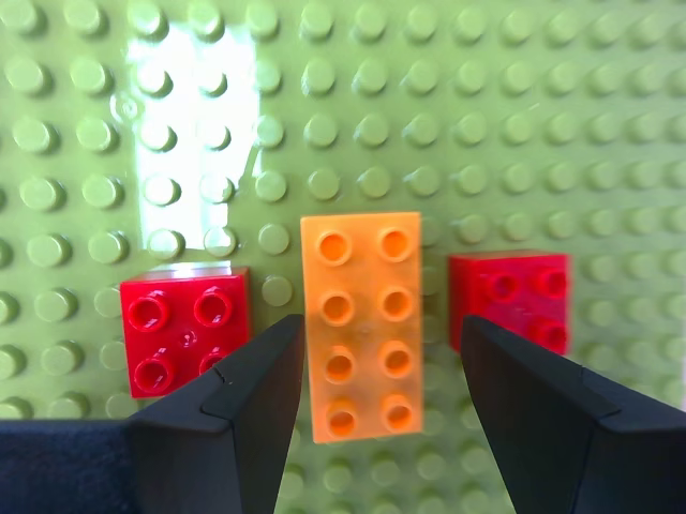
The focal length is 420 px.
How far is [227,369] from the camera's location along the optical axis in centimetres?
7.2

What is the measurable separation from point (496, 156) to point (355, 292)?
0.067 meters

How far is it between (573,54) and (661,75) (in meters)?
0.034

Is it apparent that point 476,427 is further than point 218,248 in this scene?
Yes

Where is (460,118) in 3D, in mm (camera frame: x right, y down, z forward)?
(35, -44, 135)

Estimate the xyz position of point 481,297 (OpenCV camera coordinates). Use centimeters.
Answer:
(3.8, 1.2, 12.3)

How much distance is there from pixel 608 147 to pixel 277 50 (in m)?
0.114

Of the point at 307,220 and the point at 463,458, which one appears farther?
the point at 463,458

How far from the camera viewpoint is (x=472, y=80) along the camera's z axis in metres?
0.132

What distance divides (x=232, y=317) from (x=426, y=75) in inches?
3.64

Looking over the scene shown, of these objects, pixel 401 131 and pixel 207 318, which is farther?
pixel 401 131

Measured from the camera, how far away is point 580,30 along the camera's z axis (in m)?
0.137

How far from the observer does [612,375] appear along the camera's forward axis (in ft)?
0.507

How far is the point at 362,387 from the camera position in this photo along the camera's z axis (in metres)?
0.119

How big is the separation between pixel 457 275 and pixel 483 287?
12 mm

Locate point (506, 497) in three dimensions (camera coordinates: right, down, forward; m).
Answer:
(0.058, 0.089, 0.155)

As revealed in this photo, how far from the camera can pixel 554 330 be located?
126 millimetres

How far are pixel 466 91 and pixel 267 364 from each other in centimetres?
10.6

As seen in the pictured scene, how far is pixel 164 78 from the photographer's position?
0.119m

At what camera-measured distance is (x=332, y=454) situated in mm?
142

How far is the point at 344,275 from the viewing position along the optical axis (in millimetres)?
113
